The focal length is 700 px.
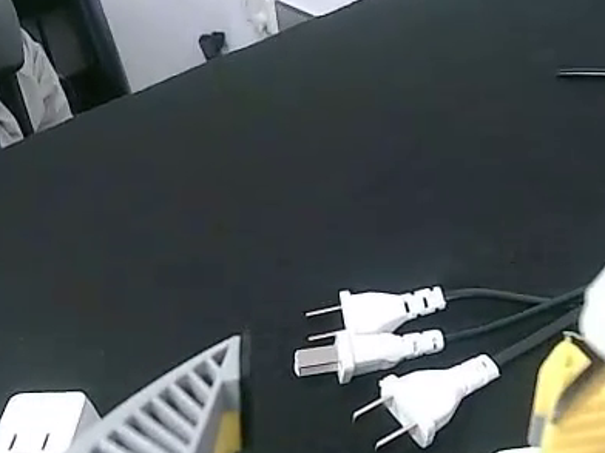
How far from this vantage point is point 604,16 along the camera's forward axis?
1.598 feet

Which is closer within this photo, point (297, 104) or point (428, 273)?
point (428, 273)

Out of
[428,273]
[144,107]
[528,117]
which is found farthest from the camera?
[144,107]

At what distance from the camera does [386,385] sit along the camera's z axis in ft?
0.877

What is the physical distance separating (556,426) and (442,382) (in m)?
0.164

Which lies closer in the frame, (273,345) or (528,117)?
(273,345)

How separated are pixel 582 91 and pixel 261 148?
193mm

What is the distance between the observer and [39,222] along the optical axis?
401 millimetres

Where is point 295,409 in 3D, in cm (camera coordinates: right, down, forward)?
(-0.3, 7.1, 26.8)

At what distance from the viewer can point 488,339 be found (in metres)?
0.280

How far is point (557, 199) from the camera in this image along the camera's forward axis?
1.120ft

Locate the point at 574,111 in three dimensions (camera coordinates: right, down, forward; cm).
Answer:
(15.5, -6.5, 40.0)

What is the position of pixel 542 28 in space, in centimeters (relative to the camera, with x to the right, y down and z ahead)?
(16.6, -13.7, 48.8)

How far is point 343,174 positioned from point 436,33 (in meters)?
0.183

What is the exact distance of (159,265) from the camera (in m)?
0.351

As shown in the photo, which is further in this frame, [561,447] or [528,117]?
[528,117]

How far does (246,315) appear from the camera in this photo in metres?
0.314

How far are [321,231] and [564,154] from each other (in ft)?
0.443

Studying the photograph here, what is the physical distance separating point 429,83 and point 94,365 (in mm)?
276

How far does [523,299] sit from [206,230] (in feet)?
0.544

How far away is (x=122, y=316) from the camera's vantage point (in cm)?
32.6

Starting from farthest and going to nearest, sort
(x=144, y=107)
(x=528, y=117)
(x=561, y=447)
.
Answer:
(x=144, y=107) > (x=528, y=117) > (x=561, y=447)

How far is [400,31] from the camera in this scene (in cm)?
52.5
